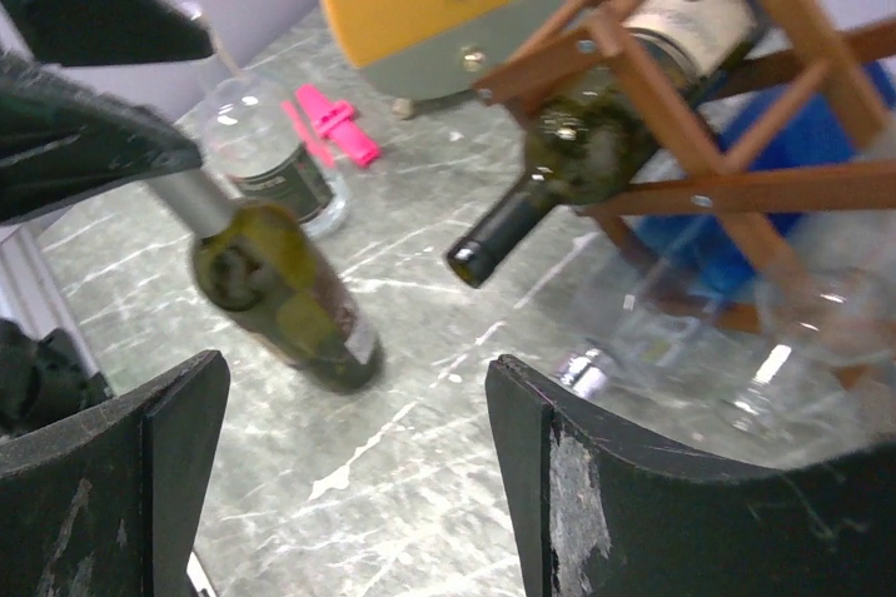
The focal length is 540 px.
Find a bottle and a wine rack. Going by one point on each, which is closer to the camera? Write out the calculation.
Bottle: pixel (263, 274), depth ≈ 31.0 cm
Wine rack: pixel (720, 190), depth ≈ 27.7 cm
Comparison: 27.7 < 31.0
Closer: wine rack
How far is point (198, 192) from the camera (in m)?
0.261
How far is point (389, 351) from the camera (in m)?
0.476
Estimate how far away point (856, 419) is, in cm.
35.6
